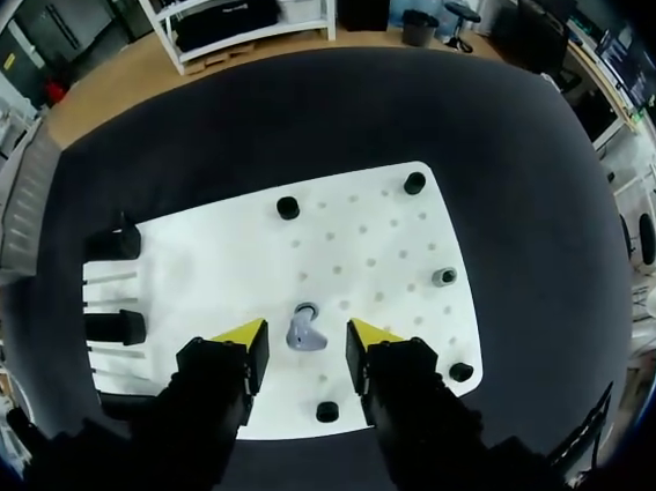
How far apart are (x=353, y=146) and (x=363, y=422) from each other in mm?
184

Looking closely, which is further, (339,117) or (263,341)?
(339,117)

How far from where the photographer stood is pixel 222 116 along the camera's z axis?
0.179 meters

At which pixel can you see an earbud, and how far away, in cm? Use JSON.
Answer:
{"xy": [304, 332], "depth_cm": 10.0}

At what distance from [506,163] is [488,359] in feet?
0.524

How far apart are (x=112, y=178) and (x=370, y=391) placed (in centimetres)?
27.5

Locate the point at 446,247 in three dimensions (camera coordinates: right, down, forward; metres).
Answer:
(0.074, 0.002, 0.142)

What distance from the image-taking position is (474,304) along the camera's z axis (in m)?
0.137

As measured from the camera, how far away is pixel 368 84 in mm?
185

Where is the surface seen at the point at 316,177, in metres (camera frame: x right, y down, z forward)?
(-0.008, -0.046, 0.161)

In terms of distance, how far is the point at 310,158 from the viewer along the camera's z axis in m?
0.164

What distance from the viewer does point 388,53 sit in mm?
201

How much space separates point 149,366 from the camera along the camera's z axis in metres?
0.121

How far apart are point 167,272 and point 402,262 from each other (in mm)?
151

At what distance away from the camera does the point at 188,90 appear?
0.637 feet

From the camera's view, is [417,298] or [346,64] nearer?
[417,298]

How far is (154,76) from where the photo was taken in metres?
1.274

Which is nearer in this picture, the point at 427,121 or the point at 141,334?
the point at 141,334

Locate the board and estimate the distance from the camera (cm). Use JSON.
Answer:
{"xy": [368, 243], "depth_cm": 14.3}
